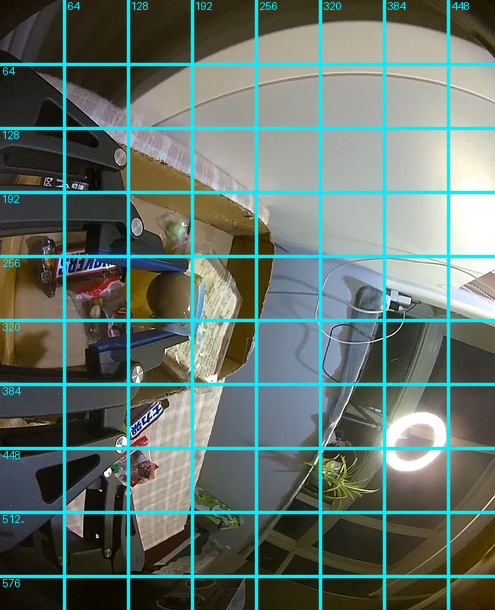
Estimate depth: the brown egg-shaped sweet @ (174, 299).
0.104 m
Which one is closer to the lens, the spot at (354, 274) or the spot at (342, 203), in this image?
The spot at (342, 203)
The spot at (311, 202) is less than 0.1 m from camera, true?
No
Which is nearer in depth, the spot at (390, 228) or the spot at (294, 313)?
The spot at (390, 228)
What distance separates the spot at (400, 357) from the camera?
1.124 m
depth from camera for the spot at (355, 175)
0.188 m
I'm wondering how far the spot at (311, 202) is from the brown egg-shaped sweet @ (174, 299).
0.264 m
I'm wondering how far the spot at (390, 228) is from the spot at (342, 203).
0.087 m
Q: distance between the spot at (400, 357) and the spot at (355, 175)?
1.326 m
